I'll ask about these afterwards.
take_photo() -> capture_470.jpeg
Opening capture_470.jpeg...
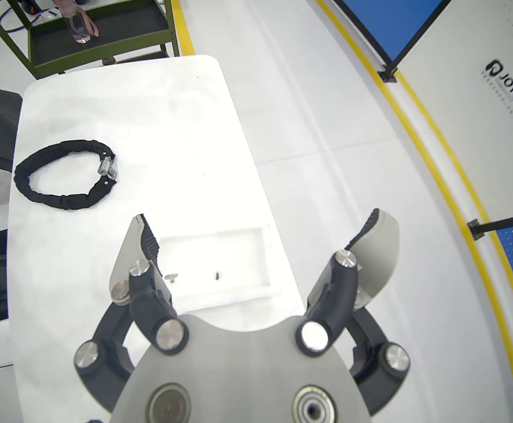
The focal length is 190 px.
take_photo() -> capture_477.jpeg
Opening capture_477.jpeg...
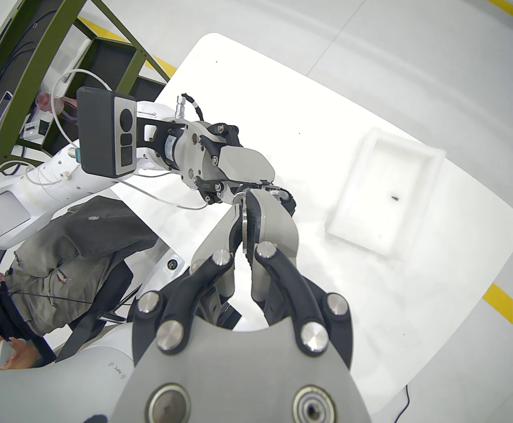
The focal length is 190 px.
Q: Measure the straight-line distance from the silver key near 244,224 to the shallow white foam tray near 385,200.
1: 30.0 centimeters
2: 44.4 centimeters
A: 2
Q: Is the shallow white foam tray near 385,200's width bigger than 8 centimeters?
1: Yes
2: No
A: 1
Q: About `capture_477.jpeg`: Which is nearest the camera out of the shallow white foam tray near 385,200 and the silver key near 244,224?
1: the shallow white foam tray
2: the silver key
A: 2
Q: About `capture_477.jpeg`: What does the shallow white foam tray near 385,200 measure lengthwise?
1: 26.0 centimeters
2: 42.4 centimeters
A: 1
